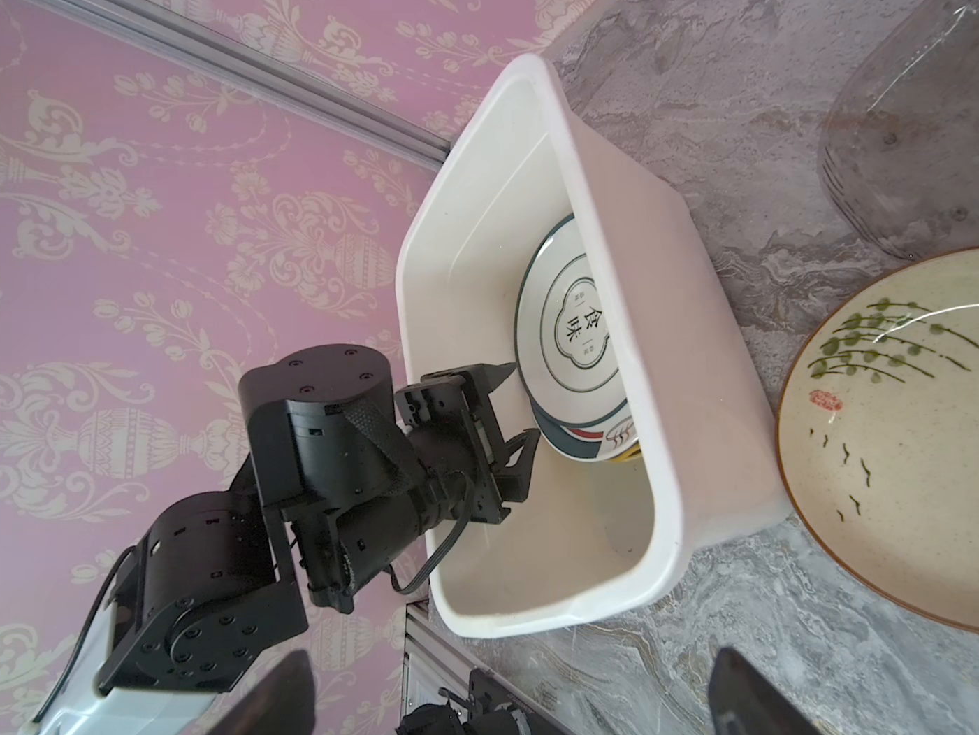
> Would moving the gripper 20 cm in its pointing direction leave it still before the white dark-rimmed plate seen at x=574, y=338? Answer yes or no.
Yes
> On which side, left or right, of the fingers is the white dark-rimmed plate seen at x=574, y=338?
right
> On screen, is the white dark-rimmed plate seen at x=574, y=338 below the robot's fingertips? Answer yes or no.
No
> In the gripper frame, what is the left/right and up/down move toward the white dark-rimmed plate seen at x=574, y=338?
Right 6.6 cm, down 5.7 cm
